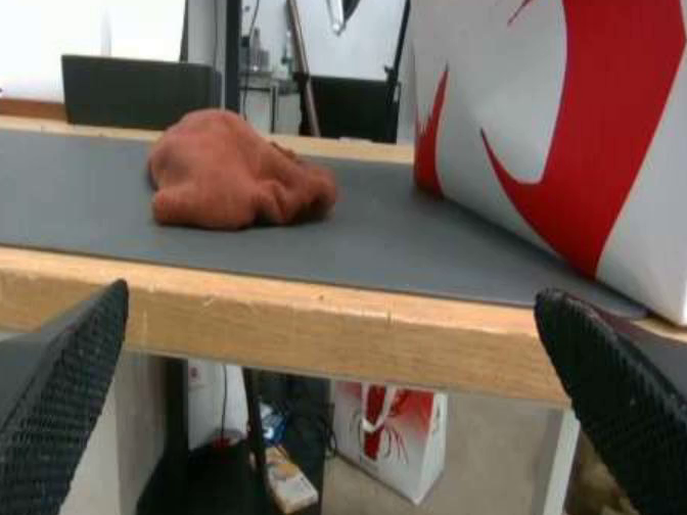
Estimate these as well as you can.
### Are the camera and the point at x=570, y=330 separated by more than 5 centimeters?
yes

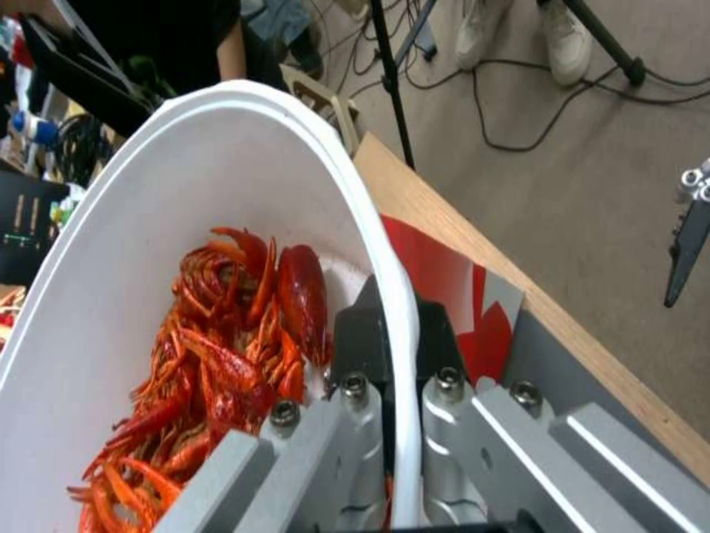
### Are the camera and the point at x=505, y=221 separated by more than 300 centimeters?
no

